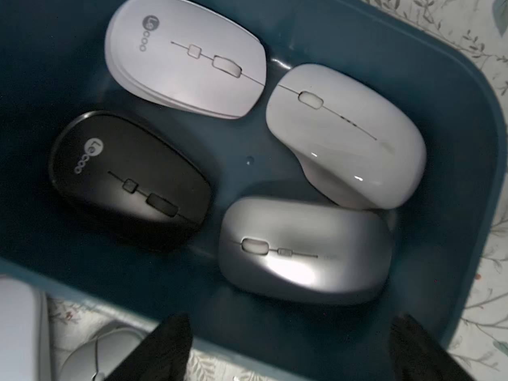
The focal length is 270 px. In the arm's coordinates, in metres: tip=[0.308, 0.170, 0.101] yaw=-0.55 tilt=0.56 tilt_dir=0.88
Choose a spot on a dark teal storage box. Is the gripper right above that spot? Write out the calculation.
Dark teal storage box: at (458, 170)
Where the gripper would land: (283, 276)
Offset right in the picture ≈ 0.097 m
Offset up in the picture ≈ 0.057 m
Picture right, in the arm's axes = (cos(yaw), sin(yaw)) = (cos(-0.55), sin(-0.55)) = (0.853, -0.523)
Picture up, in the arm's axes = (-sin(yaw), cos(yaw)) = (0.523, 0.853)
Move = offset right × picture right + offset up × picture up = 0.097 × (0.853, -0.523) + 0.057 × (0.523, 0.853) = (0.113, -0.002) m
New position = tip + move = (0.308, 0.170) + (0.113, -0.002) = (0.421, 0.168) m
Length of the move = √(0.113² + (-0.002)²) = 0.113 m
Lined up (within 0.02 m)? 0.113 ≥ 0.02, so no
